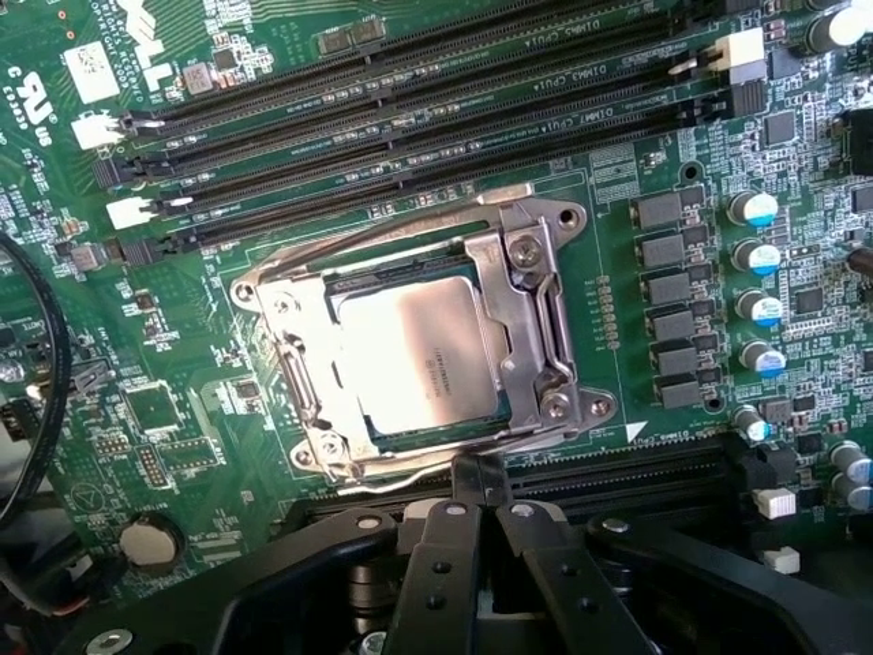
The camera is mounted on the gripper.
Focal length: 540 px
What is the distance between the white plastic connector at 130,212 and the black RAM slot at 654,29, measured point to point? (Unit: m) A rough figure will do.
Estimated: 0.13 meters.

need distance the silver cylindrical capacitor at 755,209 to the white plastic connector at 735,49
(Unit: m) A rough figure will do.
Looks like 0.04 meters.

